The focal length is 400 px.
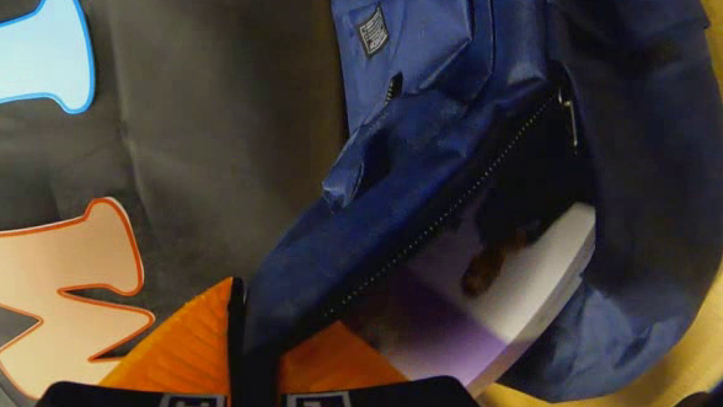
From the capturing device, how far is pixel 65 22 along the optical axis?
0.328m

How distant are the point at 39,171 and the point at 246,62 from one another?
12.56 inches

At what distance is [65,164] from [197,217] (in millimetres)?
192

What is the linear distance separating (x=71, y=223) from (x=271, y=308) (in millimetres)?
442

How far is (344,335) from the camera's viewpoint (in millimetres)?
112

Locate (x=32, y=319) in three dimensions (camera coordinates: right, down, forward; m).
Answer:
(-0.453, 0.235, 0.414)

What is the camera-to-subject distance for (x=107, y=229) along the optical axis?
43.2 centimetres

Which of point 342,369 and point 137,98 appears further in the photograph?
point 137,98

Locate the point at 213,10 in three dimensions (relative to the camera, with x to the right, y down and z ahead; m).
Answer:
(-0.175, -0.268, 0.403)

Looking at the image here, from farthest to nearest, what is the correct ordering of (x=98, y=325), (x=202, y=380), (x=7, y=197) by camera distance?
(x=98, y=325), (x=7, y=197), (x=202, y=380)

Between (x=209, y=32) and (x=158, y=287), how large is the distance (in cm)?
40.6

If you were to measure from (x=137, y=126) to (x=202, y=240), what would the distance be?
0.196 metres

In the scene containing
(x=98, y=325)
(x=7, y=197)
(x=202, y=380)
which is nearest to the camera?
(x=202, y=380)

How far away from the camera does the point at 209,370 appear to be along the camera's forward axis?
0.286ft

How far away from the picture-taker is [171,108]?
1.396 ft

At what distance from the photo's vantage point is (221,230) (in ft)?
1.670

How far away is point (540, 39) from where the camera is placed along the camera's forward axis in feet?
0.519

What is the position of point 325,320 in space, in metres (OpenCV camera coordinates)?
(-0.008, 0.039, 0.110)

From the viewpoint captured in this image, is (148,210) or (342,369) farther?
(148,210)

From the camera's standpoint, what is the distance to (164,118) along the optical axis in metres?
0.426

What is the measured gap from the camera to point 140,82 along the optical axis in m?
0.398

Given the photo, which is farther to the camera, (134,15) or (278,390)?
(134,15)

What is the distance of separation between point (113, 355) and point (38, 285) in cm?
17.2
